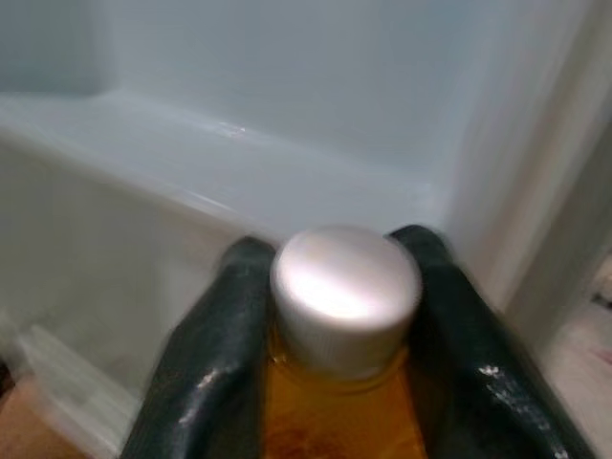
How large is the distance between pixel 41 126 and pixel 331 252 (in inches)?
9.18

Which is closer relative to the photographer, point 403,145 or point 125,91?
point 403,145

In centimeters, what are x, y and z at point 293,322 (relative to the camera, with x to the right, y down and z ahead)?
(-0.2, 1.7, 6.6)

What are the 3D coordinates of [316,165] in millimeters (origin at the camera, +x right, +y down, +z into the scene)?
(7, -31, 197)

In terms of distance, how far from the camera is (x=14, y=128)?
0.228 meters

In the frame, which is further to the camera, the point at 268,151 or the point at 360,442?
the point at 268,151

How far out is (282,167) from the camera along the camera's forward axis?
0.197 m

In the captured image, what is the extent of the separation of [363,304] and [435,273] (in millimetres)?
17

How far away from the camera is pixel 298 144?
20.1 cm

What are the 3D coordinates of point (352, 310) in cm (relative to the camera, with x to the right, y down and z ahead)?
(0.8, 1.4, 6.3)

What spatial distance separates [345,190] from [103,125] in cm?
15.4

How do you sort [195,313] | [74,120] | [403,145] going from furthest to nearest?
[74,120] > [403,145] > [195,313]

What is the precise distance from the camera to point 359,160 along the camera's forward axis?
18.7 centimetres

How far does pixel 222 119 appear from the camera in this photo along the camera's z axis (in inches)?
8.67

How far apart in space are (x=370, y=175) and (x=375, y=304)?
5.12 inches

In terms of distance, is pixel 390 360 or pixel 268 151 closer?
pixel 390 360

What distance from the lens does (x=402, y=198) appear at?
0.583 feet

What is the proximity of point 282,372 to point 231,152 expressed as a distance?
0.151 meters

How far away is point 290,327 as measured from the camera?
0.068 m

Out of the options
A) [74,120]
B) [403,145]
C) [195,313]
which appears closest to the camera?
[195,313]

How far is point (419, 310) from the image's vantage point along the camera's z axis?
69 millimetres

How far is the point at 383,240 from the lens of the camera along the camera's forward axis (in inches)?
2.97

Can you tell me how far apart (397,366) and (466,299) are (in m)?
0.020
